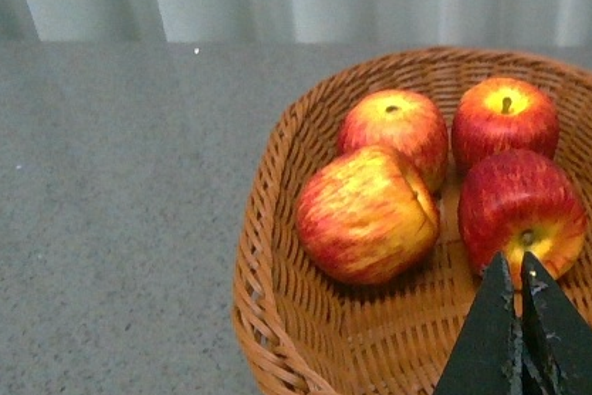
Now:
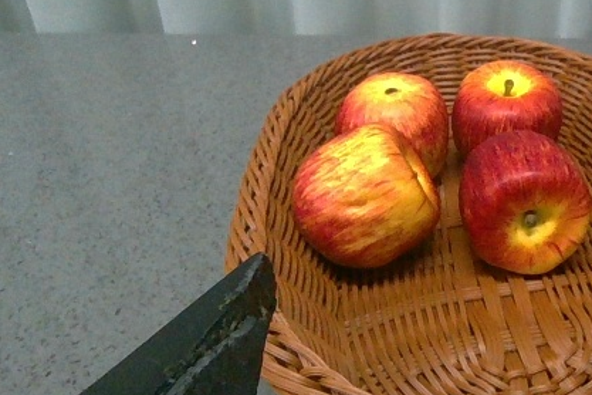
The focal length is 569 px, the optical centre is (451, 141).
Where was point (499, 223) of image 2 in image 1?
[496, 243]
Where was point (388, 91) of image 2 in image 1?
[389, 109]
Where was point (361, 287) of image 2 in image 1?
[363, 303]
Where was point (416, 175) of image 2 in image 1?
[416, 195]
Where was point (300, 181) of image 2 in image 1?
[304, 202]
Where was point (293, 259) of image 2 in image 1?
[298, 278]
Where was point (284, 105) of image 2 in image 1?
[287, 123]
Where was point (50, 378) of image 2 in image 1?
[64, 394]
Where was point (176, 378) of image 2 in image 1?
on the gripper
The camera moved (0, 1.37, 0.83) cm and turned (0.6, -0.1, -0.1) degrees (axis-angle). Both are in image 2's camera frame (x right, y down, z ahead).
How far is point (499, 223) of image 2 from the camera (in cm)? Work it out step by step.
Same point in image 1: (496, 243)
Lens distortion: small
Without the rotation = (496, 243) rotated by (-0.6, 0.1, 0.1) degrees = (497, 249)
Shift in y = 249 − 223 = 26 px
Pixels from centre = 249 − 141 = 108 px
Depth = (focal length × move down − pixels from centre × move ahead) / shift = (569 × 1.37 − 108 × 0.83) / 26 = (779.53 − 89.64) / 26 = 689.89 / 26 = 26.5 cm
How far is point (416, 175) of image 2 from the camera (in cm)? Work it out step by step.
Same point in image 1: (416, 195)
Lens distortion: small
Without the rotation = (416, 195) rotated by (-0.6, 0.1, 0.1) degrees = (417, 201)
Shift in y = 201 − 175 = 26 px
Pixels from centre = 201 − 141 = 60 px
Depth = (focal length × move down − pixels from centre × move ahead) / shift = (569 × 1.37 − 60 × 0.83) / 26 = (779.53 − 49.8) / 26 = 729.73 / 26 = 28.1 cm
